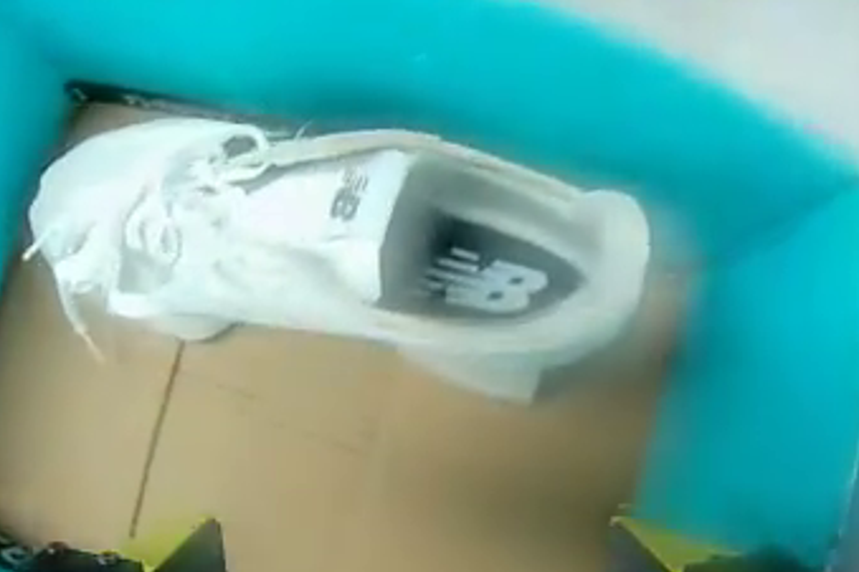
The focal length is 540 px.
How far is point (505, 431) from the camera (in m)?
0.27
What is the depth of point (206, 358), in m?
0.26
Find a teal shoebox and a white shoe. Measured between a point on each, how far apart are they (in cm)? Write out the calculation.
Teal shoebox: pixel (231, 24), depth ≈ 17.9 cm
White shoe: pixel (391, 256), depth ≈ 17.4 cm
Offset across the image ≈ 11.9 cm
Depth offset = 17.9 - 17.4 = 0.5 cm
Total distance = sqrt(offset across the image^2 + depth offset^2) = sqrt(11.9^2 + 0.5^2) = 11.9 cm
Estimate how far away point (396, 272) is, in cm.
18.4
